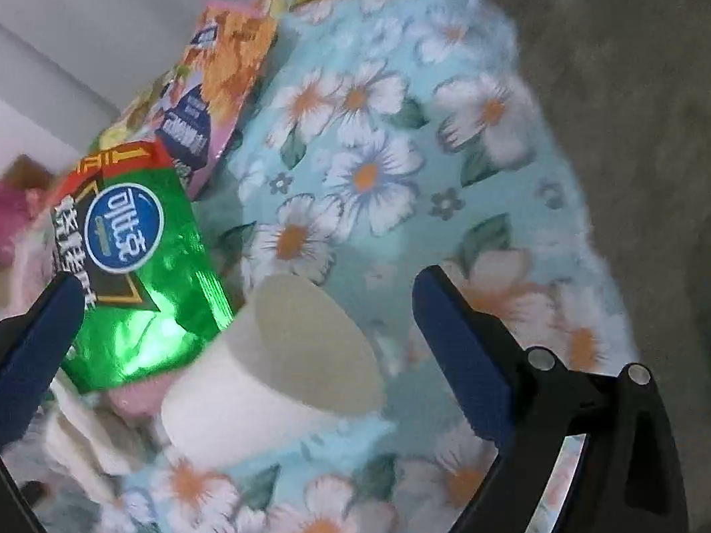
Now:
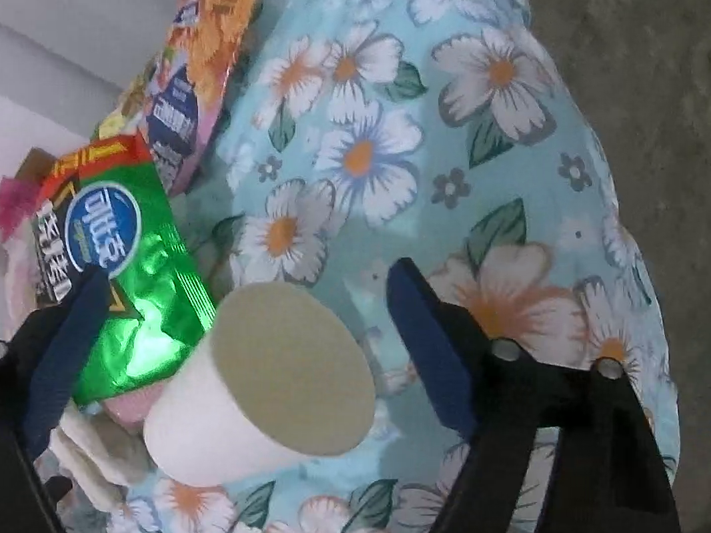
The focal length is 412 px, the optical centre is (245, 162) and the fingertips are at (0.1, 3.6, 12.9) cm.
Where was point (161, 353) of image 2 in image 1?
[173, 344]
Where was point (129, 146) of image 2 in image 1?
[152, 152]
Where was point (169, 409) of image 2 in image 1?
[187, 392]
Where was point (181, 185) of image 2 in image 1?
[191, 195]
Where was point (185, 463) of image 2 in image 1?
[208, 440]
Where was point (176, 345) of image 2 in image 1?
[189, 337]
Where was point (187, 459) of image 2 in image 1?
[210, 435]
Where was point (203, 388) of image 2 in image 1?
[225, 371]
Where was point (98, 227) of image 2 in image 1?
[120, 224]
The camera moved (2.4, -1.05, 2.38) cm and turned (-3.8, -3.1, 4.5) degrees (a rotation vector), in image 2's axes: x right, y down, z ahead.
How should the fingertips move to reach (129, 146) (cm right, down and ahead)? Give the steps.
Match in image 1: (152, 152)
Lens distortion: small
Corrected for the turn = (152, 152) rotated by (3.8, 3.1, -4.5) degrees = (173, 131)
Disparity in x = 173 − 129 = 44 px
Pixels from centre = 173 − 245 = -72 px
Depth = (focal length × move right − pixels from centre × move ahead) ÷ disparity = (412 × 2.4 − (-72) × 2.38) ÷ 44 = (988.8 − (-171.36)) ÷ 44 = 1160.16 ÷ 44 = 26.4 cm
Right of the camera ≈ -7.6 cm
Down from the camera ≈ -1.0 cm
From the fingertips = (right, down, depth) − fingertips = (-7.6, -1.0, 26.4) − (0.1, 3.6, 12.9) = (-7.7, -4.6, 13.5) cm
Would closing now pinch that exact spot? no
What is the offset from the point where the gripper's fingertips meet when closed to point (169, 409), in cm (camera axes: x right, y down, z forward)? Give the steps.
Match in image 1: (187, 392)
Lens distortion: too large to triangulate
Depth by eye ≈ 12.9 cm
Right of the camera ≈ -2.8 cm
Down from the camera ≈ 9.1 cm
From the fingertips = (right, down, depth) − fingertips = (-2.8, 9.1, 12.9) − (0.1, 3.6, 12.9) = (-2.9, 5.5, 0.0) cm
Would closing now pinch that exact spot? no
